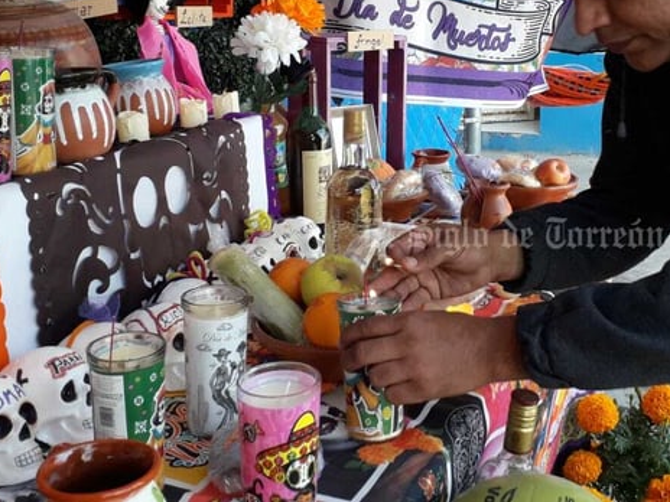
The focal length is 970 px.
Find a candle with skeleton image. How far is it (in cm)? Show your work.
Pixel: (357, 384)
Edges: (363, 293), (373, 440)
Apparent size = √((373 − 363)² + (440 − 293)²) = 147 px
True size ≈ 16.0 cm
Distance from the camera = focal length × true size / apparent size = 970 × 16.0 / 147 = 105.6 cm
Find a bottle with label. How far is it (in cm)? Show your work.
Pixel: (311, 159)
Edges: (311, 71), (311, 218)
Apparent size = 218 − 71 = 147 px
True size ≈ 27.6 cm
Distance from the camera = focal length × true size / apparent size = 970 × 27.6 / 147 = 182.1 cm
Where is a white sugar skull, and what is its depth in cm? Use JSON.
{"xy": [0, 433], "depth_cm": 96.0}
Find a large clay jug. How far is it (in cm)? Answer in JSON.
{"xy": [12, 2], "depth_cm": 126.0}
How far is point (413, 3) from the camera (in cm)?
255.7
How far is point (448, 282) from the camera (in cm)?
123.4
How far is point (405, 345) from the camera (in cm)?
95.7
